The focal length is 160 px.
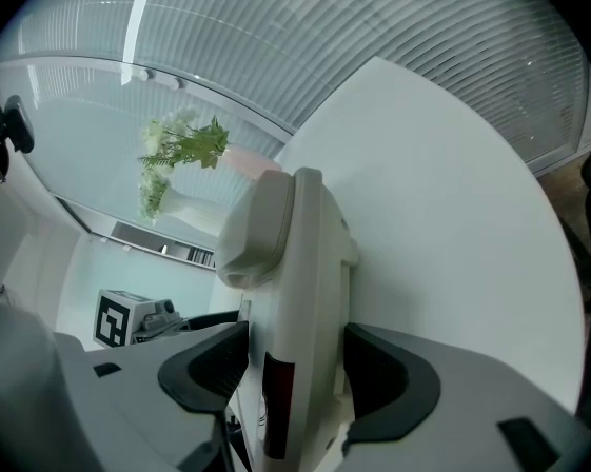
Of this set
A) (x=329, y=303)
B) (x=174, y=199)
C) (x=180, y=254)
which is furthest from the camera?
(x=180, y=254)

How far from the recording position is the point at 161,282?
141.9cm

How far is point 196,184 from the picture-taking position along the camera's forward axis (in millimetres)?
564

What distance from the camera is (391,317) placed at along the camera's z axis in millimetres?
86

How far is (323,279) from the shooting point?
8.5 centimetres

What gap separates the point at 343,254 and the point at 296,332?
0.058 metres

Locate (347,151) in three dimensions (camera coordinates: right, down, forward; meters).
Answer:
(0.063, -0.104, 0.178)

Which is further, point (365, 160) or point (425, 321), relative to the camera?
point (365, 160)

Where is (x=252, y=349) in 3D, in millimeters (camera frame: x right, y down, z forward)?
(-29, 77, 92)

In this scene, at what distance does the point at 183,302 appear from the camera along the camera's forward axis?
1479 mm

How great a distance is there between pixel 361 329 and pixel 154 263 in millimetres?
2144

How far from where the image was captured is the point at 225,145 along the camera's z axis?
28.1 centimetres

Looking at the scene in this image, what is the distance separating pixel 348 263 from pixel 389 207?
0.183 ft

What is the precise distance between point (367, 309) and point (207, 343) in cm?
10.3

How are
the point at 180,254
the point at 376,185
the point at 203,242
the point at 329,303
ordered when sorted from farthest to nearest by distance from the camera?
1. the point at 180,254
2. the point at 203,242
3. the point at 376,185
4. the point at 329,303

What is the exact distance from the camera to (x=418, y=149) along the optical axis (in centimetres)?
10.1

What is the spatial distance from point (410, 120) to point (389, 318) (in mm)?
169

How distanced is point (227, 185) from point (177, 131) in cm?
33.5

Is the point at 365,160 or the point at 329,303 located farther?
the point at 365,160

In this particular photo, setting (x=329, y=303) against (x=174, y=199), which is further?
(x=174, y=199)

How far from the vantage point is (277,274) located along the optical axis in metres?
0.084

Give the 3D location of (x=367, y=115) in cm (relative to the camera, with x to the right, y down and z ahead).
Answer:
(8.9, -15.2, 16.3)

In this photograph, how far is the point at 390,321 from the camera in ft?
0.279
